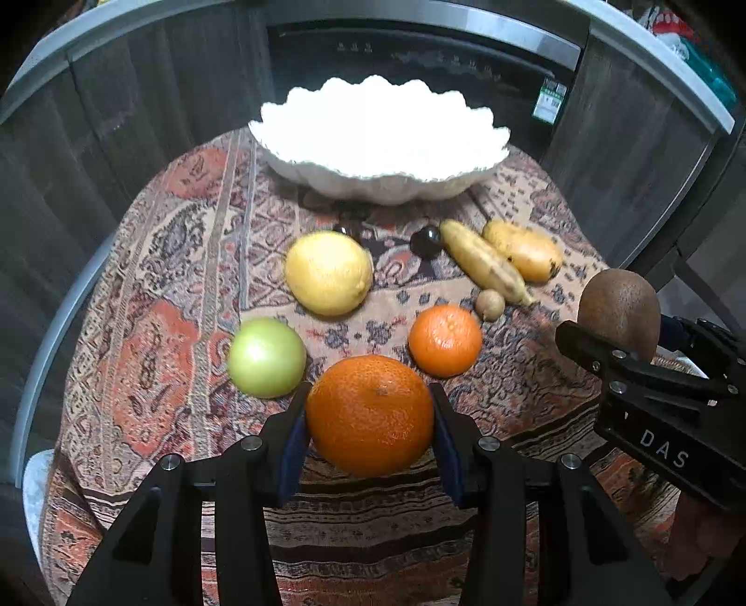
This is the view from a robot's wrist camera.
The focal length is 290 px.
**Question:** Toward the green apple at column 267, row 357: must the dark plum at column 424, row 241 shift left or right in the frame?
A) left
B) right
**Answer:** A)

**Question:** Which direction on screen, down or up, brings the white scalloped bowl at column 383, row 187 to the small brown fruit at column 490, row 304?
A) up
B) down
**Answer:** B)

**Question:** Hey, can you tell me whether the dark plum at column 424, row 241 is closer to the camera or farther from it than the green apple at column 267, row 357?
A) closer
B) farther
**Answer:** B)

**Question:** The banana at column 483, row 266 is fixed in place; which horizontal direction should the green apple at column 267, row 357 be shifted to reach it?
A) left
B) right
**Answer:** B)

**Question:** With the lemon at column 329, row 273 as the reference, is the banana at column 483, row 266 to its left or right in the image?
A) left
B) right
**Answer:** B)

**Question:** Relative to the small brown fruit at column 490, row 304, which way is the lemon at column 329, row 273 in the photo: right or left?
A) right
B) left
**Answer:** B)

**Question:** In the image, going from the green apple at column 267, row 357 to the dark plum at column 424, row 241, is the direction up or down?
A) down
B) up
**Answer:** B)

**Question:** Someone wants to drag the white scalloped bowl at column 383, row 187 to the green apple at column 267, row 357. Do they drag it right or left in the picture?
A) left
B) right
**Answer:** A)

